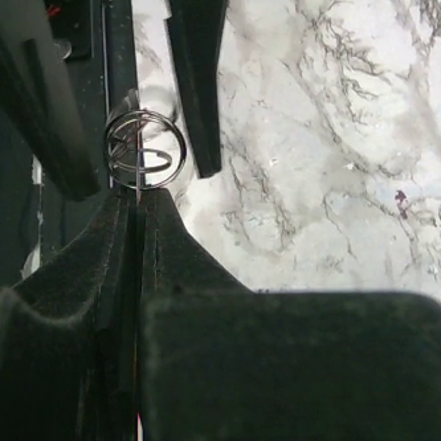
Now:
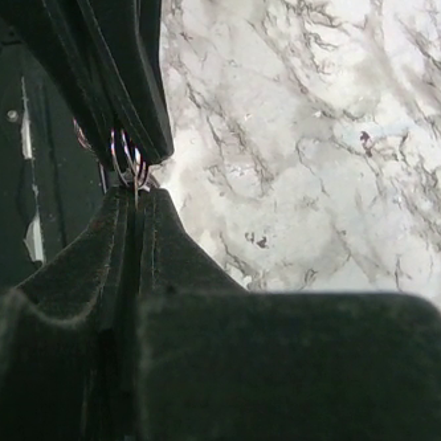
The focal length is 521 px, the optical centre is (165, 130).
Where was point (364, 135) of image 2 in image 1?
[400, 195]
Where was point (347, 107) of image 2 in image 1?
[383, 163]
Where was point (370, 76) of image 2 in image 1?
[410, 130]
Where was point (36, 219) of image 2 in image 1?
[37, 249]
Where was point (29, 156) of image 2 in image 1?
[38, 182]
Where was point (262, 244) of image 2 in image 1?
hidden
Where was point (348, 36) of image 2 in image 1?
[390, 86]
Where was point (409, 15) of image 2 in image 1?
out of view
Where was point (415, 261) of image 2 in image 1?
out of view
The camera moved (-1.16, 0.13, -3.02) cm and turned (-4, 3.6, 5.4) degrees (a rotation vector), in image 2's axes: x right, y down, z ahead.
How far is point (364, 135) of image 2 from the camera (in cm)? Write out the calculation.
In image 1: (400, 195)
Lens distortion: small
With the camera's turn undone = (400, 195) rotated by (4, -3.6, -5.4) degrees = (364, 137)
Disparity in y = 137 - 135 = 2 px, too small to triangulate
Depth ≈ 46.8 cm
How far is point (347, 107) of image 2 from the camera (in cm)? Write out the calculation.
In image 1: (383, 163)
Lens distortion: small
With the camera's turn undone = (383, 163) rotated by (4, -3.6, -5.4) degrees = (346, 108)
Disparity in x = 346 - 347 = -1 px, too small to triangulate
Depth ≈ 48.1 cm
